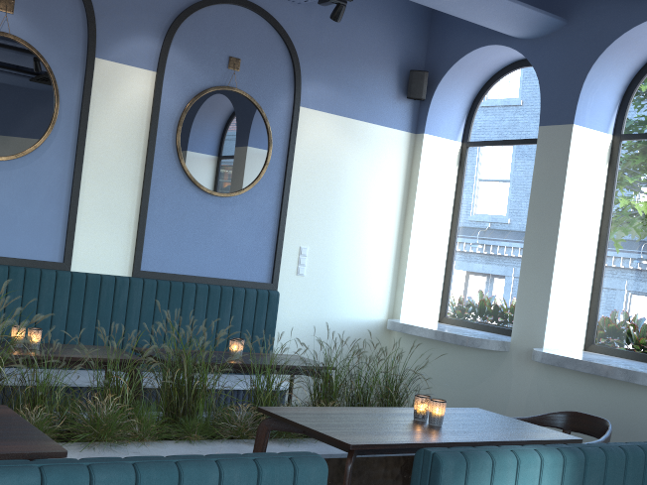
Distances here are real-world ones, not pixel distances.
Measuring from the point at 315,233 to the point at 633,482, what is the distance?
15.2 feet

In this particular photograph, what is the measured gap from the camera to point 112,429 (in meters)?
4.00

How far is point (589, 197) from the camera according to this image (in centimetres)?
684

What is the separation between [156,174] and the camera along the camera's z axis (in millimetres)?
6561

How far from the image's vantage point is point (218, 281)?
6.90 m

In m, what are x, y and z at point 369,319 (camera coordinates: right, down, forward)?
(0.41, 0.69, 7.87)

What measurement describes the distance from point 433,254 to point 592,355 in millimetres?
2006

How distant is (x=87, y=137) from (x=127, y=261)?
95 cm

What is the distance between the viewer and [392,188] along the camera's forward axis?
794cm

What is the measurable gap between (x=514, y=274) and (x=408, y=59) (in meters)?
2.12

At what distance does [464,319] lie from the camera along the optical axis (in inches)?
315

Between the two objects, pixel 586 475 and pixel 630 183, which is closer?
pixel 586 475

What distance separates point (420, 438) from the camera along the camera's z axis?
3746 millimetres

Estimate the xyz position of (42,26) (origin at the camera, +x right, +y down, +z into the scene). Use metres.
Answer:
(-1.93, -1.48, 6.00)

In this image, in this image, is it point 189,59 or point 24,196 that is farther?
point 189,59

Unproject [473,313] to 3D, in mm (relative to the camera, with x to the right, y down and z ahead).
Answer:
(1339, 640, 7917)

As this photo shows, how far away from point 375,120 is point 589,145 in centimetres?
186

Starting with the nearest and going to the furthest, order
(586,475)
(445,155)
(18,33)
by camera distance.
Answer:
1. (586,475)
2. (18,33)
3. (445,155)

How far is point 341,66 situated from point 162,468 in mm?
5894

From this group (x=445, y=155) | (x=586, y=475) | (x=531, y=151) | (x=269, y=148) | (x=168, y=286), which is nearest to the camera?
(x=586, y=475)

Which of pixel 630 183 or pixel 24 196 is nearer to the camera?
pixel 24 196

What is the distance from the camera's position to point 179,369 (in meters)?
4.45

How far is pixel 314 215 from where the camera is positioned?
7.44 meters
